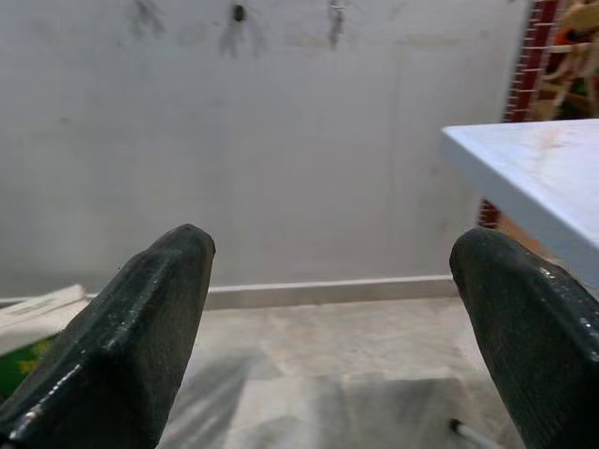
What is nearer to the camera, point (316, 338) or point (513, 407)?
point (513, 407)

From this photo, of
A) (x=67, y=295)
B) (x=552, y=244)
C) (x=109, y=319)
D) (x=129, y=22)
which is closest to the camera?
(x=109, y=319)

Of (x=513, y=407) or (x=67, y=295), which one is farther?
(x=67, y=295)

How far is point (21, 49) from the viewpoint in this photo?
2.999ft

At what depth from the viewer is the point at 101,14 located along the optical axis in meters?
0.89

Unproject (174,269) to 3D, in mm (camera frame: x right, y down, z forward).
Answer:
(-24, 10, 75)

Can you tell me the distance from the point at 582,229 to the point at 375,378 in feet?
2.66

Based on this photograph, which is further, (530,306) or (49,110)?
(49,110)

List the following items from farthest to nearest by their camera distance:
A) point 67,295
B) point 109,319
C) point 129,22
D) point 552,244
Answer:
point 67,295 → point 129,22 → point 552,244 → point 109,319

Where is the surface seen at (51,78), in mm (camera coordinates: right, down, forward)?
(-612, -350, 943)

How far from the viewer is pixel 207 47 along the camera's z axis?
93.5 cm

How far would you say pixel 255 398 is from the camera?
1.01 metres

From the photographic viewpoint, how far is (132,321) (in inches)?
2.42

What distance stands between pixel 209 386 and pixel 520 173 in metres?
0.93

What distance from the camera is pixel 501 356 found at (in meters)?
0.08

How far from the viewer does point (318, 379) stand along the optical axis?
1.06 metres

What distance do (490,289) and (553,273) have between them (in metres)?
0.01

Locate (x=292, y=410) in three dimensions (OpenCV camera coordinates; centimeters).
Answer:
(-1.8, 49.0, 98.0)

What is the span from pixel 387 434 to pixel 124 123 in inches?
40.43

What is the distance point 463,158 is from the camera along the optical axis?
57.2cm

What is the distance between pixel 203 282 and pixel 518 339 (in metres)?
0.07

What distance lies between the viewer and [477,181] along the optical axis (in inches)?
20.79

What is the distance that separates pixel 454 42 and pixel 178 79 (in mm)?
698
